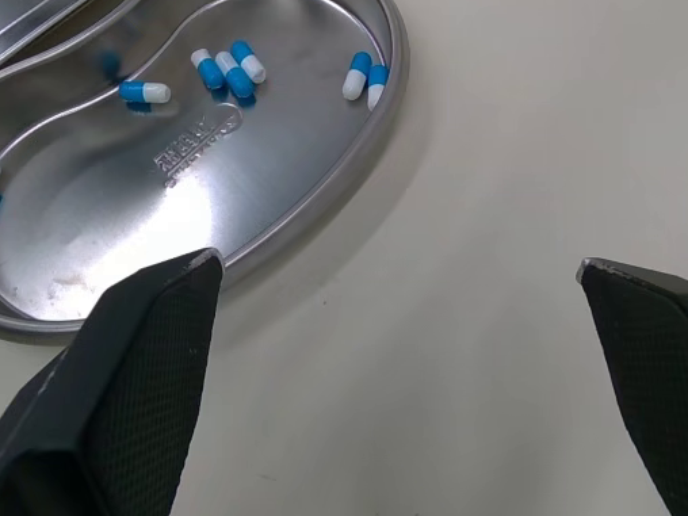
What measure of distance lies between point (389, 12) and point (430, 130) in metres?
0.04

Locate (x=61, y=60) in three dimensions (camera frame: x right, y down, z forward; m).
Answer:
(-0.101, -0.071, 0.188)

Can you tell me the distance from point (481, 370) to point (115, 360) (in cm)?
11.6

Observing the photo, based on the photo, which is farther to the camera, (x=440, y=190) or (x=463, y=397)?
(x=440, y=190)

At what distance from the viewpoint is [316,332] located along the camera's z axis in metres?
0.17

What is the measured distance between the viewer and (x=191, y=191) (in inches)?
7.49

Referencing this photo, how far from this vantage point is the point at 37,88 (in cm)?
19.1

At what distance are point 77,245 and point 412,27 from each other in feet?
0.50

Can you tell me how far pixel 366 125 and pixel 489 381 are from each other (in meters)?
0.09

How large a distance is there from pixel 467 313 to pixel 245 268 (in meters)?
0.07

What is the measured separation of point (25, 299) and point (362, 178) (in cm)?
11.9

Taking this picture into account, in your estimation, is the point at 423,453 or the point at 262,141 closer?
the point at 423,453

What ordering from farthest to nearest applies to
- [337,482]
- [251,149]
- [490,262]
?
[251,149], [490,262], [337,482]

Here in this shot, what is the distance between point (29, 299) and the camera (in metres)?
0.18

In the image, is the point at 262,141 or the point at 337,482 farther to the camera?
the point at 262,141

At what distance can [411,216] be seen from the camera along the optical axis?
7.08 inches

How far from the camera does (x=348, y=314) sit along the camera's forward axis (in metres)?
0.17

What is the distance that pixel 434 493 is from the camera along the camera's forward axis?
0.476 ft

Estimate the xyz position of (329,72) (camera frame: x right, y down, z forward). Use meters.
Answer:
(-0.006, -0.072, 0.204)

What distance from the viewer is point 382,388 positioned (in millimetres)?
159

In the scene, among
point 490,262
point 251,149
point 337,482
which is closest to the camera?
point 337,482

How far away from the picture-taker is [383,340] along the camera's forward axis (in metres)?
0.16

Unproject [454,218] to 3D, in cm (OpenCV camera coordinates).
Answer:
(3.7, -1.3, 17.8)
